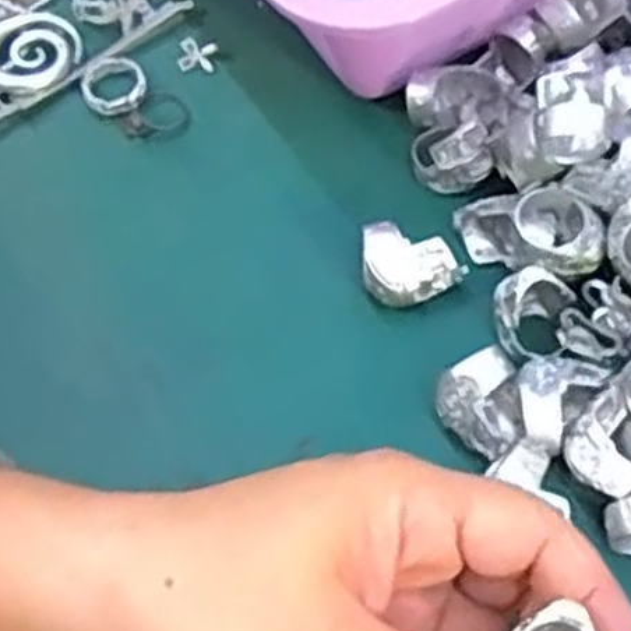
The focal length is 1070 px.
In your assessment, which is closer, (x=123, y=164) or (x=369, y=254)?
(x=369, y=254)

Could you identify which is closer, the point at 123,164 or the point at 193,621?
the point at 193,621

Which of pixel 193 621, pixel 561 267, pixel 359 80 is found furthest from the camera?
pixel 359 80

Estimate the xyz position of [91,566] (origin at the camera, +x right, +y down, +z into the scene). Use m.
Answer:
(-0.049, 0.055, 0.244)

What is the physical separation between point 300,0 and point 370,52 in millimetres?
33

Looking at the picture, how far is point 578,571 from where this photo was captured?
0.245m

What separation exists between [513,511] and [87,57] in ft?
0.876

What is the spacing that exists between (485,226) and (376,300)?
0.159 feet

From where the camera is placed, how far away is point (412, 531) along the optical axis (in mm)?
246

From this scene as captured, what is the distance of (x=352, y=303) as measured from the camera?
367 millimetres

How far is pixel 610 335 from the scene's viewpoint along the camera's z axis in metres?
0.329

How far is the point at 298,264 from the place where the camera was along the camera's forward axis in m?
0.378

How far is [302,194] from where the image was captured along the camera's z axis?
0.390m

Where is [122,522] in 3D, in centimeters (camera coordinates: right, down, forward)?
(-4.4, 4.7, 25.0)

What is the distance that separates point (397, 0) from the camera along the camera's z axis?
0.327 meters

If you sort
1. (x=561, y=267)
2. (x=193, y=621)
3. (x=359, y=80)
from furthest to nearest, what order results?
(x=359, y=80) → (x=561, y=267) → (x=193, y=621)

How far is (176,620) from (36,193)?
0.697 ft

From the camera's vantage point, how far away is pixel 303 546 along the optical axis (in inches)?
9.39

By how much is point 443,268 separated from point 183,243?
9.6 cm

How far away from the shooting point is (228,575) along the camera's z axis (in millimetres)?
235

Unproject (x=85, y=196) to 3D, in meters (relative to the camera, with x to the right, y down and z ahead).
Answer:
(-0.084, -0.044, 0.397)

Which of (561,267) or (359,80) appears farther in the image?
(359,80)

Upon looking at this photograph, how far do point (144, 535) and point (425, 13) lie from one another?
182mm
